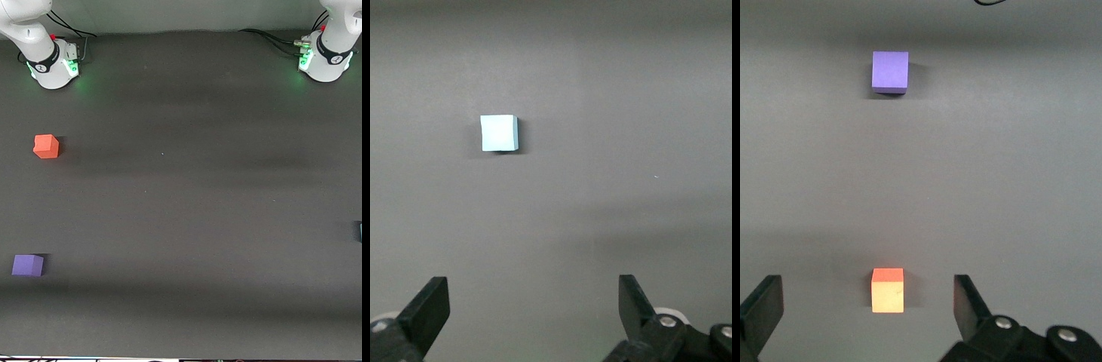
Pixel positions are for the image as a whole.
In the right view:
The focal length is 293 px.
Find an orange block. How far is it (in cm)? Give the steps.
Location: (888, 289)
Endpoints: (870, 290), (904, 290)
Span in the image = 904 - 870 = 34 px
Physical span ≈ 6.3 cm
Depth = focal length × physical span / span in the image = 293 × 6.3 / 34 = 54.3 cm
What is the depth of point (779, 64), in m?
0.57
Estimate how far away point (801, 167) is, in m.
0.59
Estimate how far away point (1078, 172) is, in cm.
56.4
